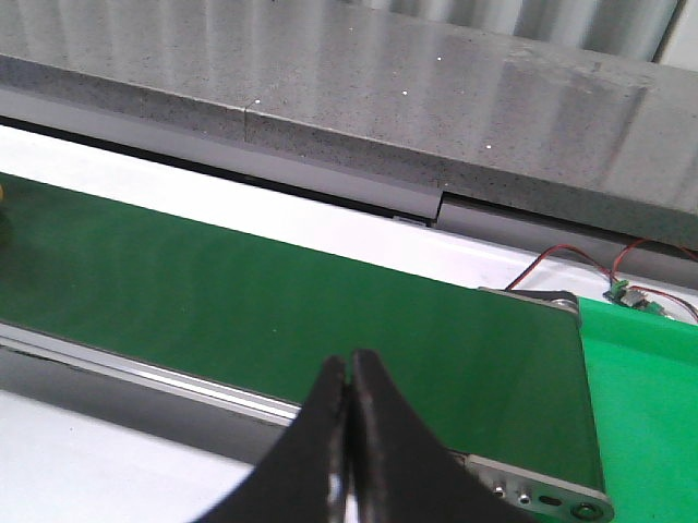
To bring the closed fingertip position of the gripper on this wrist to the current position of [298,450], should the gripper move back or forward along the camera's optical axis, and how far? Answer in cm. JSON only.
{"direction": "back", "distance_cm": 4.0}

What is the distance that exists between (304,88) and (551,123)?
12.07 inches

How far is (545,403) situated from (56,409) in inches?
12.69

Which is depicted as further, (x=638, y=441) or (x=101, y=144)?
(x=101, y=144)

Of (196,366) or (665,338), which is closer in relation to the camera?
(196,366)

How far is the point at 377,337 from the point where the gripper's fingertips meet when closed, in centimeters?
25.0

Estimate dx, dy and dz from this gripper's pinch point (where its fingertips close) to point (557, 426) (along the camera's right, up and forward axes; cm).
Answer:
(12.4, -7.4, 20.7)

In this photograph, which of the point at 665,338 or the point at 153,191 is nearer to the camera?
the point at 665,338

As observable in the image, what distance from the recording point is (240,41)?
2.535ft

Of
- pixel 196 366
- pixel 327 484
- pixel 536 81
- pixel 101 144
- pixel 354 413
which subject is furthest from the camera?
pixel 536 81

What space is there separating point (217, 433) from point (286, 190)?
1.100 feet

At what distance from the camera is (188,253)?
16.26 inches

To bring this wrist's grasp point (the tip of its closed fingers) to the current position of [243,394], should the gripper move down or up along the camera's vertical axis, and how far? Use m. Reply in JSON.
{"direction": "down", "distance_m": 0.054}

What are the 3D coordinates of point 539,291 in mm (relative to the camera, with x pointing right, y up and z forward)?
(155, -34, 432)

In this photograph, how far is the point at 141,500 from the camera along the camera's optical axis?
0.33 m

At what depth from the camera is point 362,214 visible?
61.8 centimetres

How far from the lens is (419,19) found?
41.24 inches

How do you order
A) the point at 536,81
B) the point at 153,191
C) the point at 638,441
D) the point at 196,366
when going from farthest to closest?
the point at 536,81 → the point at 153,191 → the point at 638,441 → the point at 196,366

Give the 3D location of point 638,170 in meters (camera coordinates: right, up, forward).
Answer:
(0.316, 0.085, 0.584)

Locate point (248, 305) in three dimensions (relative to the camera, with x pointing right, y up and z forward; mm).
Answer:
(-68, -40, 375)

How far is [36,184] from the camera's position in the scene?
0.47m

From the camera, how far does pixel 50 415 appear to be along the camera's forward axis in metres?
0.36

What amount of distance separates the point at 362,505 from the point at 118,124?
63.2cm

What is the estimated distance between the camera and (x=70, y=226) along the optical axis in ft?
1.39

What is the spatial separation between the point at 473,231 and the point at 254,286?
0.30 m

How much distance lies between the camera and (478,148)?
577 millimetres

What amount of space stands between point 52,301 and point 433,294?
0.26m
